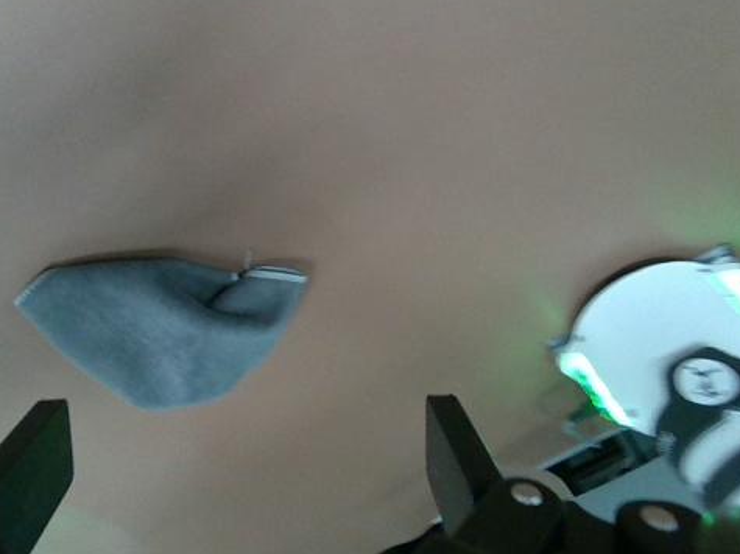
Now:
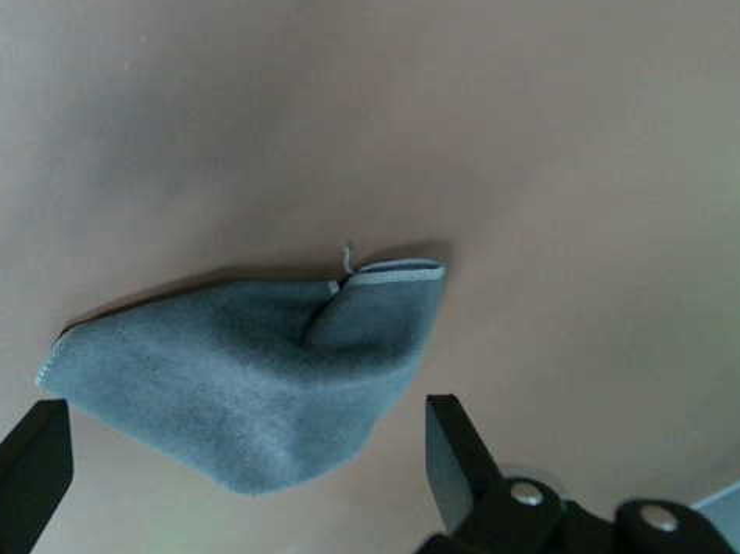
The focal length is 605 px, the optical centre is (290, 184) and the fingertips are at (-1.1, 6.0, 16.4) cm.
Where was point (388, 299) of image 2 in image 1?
[268, 289]
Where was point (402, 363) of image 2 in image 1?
[269, 331]
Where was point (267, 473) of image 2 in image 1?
[162, 394]
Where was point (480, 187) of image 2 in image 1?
[338, 231]
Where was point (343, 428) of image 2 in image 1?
[221, 372]
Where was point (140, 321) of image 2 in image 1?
[105, 271]
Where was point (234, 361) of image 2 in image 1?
[163, 307]
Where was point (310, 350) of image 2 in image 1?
[214, 310]
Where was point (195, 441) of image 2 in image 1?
[117, 364]
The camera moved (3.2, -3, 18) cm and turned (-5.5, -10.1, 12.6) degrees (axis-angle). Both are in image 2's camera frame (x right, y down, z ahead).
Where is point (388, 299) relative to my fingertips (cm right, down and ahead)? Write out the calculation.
Same point in image 1: (268, 289)
Lens distortion: small
Without the rotation = (268, 289) rotated by (5.5, 10.1, -12.6) degrees = (391, 222)
Shift in y = 222 − 299 = -77 px
Pixels from centre = 222 − 184 = 38 px
Depth = (focal length × move down − pixels from centre × move ahead) / shift = (605 × (-3) − 38 × 18) / (-77) = (-1815 − 684) / (-77) = -2499 / (-77) = 32.5 cm
Right of the camera = (x − centre x) × depth / focal length = (388 − 290) × 32.5 / 605 = 5.3 cm
Down from the camera = (y − centre y) × depth / focal length = (299 − 184) × 32.5 / 605 = 6.2 cm
From the fingertips = (right, down, depth) − fingertips = (5.3, 6.2, 32.5) − (-1.1, 6.0, 16.4) = (6.4, 0.2, 16.1) cm
Between the fingers? no
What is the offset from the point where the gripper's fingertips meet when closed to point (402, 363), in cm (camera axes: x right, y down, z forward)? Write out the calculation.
Same point in image 1: (269, 331)
Lens distortion: small
Without the rotation = (269, 331) rotated by (5.5, 10.1, -12.6) degrees = (401, 262)
Shift in y = 262 − 363 = -101 px
Pixels from centre = 262 − 184 = 78 px
Depth = (focal length × move down − pixels from centre × move ahead) / shift = (605 × (-3) − 78 × 18) / (-101) = (-1815 − 1404) / (-101) = -3219 / (-101) = 31.9 cm
Right of the camera = (x − centre x) × depth / focal length = (402 − 290) × 31.9 / 605 = 5.9 cm
Down from the camera = (y − centre y) × depth / focal length = (363 − 184) × 31.9 / 605 = 9.4 cm
From the fingertips = (right, down, depth) − fingertips = (5.9, 9.4, 31.9) − (-1.1, 6.0, 16.4) = (7.0, 3.4, 15.5) cm
Between the fingers? no
